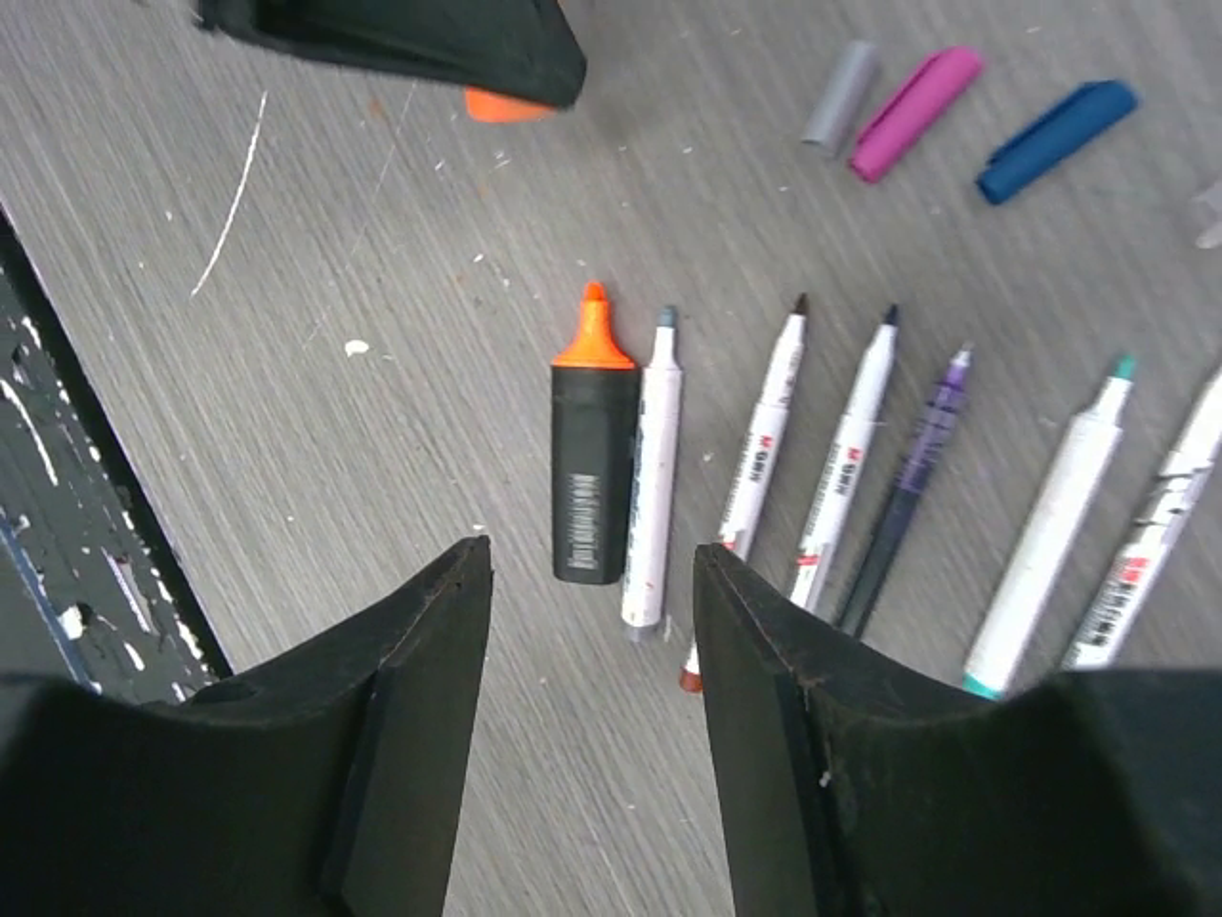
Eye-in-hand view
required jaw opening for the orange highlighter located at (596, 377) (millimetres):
27
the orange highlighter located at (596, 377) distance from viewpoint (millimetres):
239
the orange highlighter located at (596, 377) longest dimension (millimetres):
99
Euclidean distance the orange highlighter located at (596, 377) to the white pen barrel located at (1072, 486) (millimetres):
145
